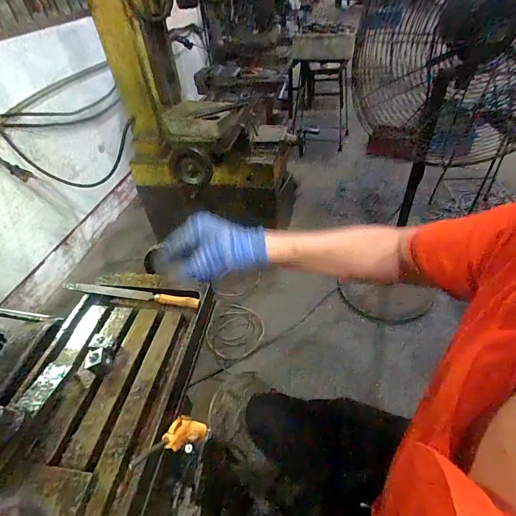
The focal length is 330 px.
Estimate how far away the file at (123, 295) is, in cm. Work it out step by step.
Edge pixels: (65, 284), (199, 304)
Physical span ≈ 25.6 cm
Span in pixels = sqrt((199 - 65)^2 + (304 - 284)^2) = 135 px
Distance from the camera = focal length * physical span / span in pixels = 330 * 25.6 / 135 = 62.6 cm
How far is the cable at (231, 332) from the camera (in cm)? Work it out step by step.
Edge pixels: (206, 332), (264, 332)
Physical span ≈ 27.7 cm
Span in pixels = 264 - 206 = 58 px
Distance from the camera = focal length * physical span / span in pixels = 330 * 27.7 / 58 = 157.6 cm
